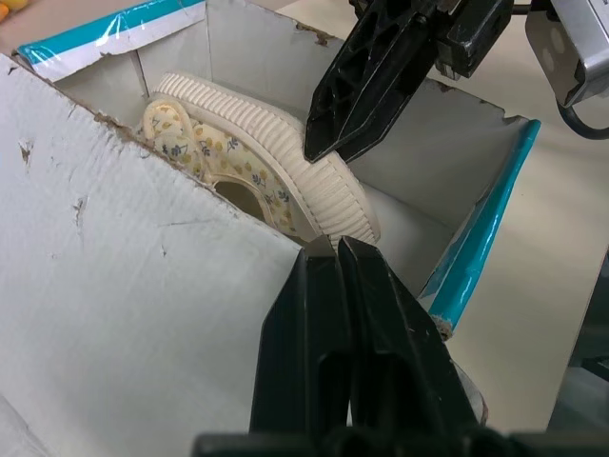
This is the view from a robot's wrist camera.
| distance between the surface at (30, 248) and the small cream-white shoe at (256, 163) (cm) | 8.7 |
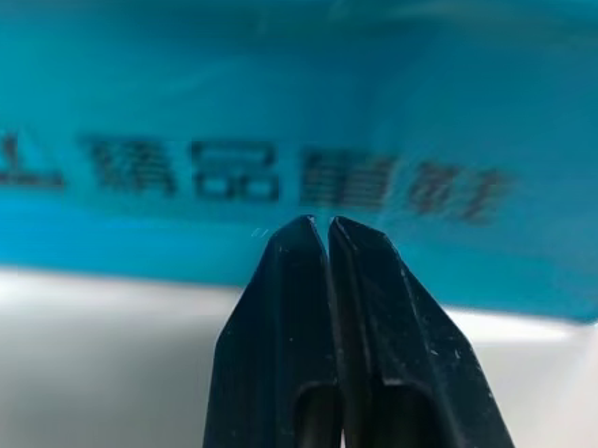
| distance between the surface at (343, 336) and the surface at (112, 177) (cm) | 4.7 |
